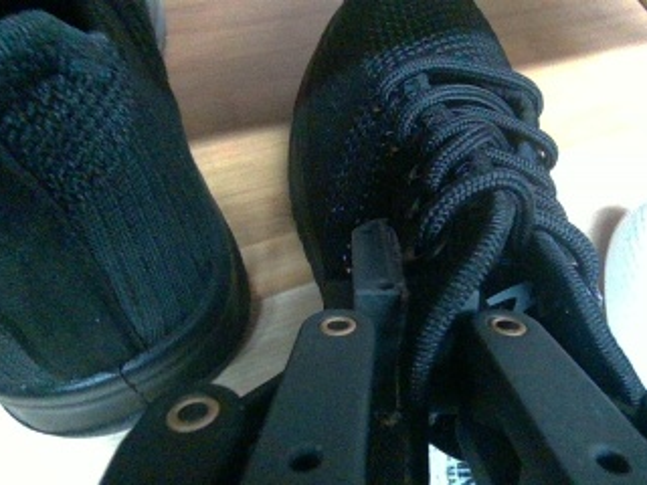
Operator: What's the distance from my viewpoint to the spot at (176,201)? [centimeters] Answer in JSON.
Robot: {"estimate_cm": 10.7}
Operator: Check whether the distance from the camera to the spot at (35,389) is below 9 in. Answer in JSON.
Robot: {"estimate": true}
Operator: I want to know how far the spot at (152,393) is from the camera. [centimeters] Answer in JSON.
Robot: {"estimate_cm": 12.8}
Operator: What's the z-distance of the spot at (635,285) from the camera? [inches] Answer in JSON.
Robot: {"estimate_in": 6.8}
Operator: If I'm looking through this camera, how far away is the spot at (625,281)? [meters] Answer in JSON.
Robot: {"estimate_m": 0.179}
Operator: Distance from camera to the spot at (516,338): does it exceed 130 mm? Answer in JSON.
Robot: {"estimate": false}
